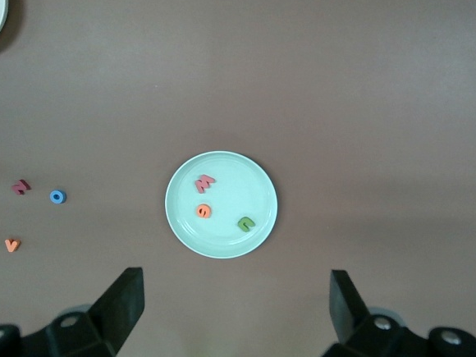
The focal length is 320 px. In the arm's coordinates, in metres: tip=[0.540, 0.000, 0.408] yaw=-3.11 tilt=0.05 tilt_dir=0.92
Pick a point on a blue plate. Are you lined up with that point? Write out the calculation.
Blue plate: at (240, 192)
Where the gripper would land: (258, 159)
Offset right in the picture: about -0.034 m
Offset up in the picture: about -0.059 m
Picture right, in the arm's axes = (cos(yaw), sin(yaw)) = (cos(-3.11), sin(-3.11)) = (-1.000, -0.032)
Picture up, in the arm's axes = (-sin(yaw), cos(yaw)) = (0.032, -1.000)
Move = offset right * picture right + offset up * picture up = -0.034 * (-1.000, -0.032) + (-0.059) * (0.032, -1.000) = (0.032, 0.060) m
Target = tip + move = (0.540, 0.000) + (0.032, 0.060) = (0.572, 0.060) m
Length of the move = sqrt(0.032^2 + 0.060^2) = 0.068 m
Lined up (within 0.02 m)? 0.068 >= 0.02, so no
